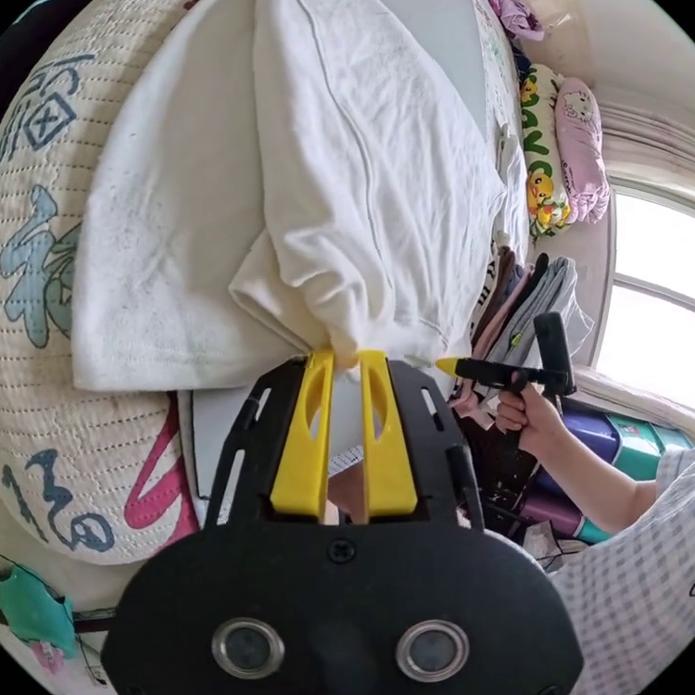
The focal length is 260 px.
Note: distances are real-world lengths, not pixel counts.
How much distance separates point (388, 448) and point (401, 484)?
0.012 m

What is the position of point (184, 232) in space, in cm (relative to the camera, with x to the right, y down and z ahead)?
(-6.6, -4.7, 8.7)

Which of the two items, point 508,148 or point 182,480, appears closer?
point 182,480

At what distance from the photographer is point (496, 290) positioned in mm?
434

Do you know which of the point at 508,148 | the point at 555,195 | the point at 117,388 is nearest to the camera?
the point at 117,388

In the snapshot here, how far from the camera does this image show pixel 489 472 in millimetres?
906

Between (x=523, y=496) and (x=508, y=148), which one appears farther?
(x=523, y=496)

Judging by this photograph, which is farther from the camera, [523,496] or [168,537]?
[523,496]

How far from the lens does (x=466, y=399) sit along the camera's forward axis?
44.1 cm

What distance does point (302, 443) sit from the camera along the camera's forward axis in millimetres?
77

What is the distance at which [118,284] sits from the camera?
7.2 cm

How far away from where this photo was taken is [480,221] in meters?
0.281

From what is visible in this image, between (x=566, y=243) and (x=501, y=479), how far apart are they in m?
1.206

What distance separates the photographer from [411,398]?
0.304ft

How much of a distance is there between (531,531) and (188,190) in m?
1.220

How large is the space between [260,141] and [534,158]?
1115 millimetres

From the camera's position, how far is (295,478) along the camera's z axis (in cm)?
6.7

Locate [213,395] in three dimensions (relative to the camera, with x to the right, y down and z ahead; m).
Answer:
(-0.064, 0.023, 0.114)

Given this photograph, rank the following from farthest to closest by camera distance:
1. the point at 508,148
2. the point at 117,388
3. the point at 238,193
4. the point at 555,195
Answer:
the point at 555,195 → the point at 508,148 → the point at 238,193 → the point at 117,388

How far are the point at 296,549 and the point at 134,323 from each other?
0.093m

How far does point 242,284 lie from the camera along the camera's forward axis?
10.4 cm

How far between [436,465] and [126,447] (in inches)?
5.05

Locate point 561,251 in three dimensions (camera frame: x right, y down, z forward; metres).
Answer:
(1.118, -0.502, 1.036)
